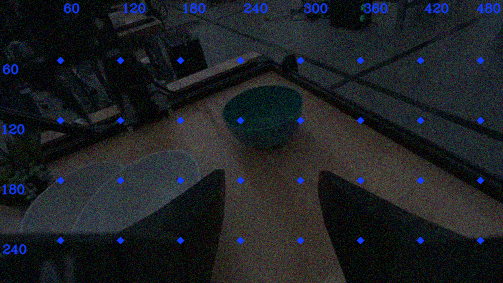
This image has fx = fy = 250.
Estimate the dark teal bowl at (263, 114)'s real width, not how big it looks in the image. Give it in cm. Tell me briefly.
Close to 14.5 centimetres.
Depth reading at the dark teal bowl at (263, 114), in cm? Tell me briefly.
53.8 centimetres or so.
